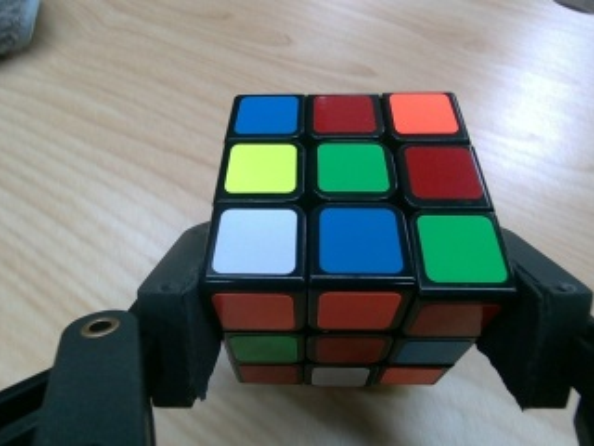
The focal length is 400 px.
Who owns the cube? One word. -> Unknown
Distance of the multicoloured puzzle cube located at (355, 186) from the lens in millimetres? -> 80 mm
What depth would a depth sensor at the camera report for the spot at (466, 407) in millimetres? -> 119 mm
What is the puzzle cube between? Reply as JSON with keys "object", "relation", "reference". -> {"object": "puzzle cube", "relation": "between", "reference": "black gripper fingers"}
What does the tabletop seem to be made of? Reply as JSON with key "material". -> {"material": "wood or wood-effect laminate"}
